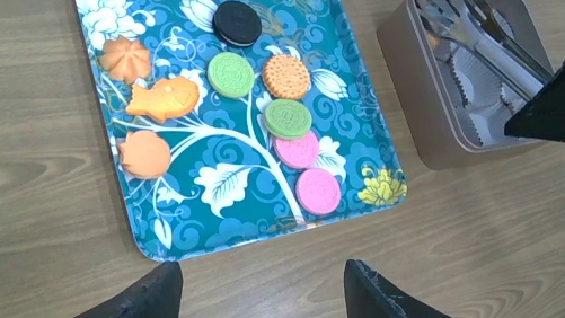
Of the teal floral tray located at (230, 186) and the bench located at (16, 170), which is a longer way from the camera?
the teal floral tray
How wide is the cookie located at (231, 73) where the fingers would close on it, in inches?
1.7 inches
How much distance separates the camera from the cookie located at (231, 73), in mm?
400 millimetres
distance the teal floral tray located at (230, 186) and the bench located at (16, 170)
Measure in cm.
16.4 centimetres
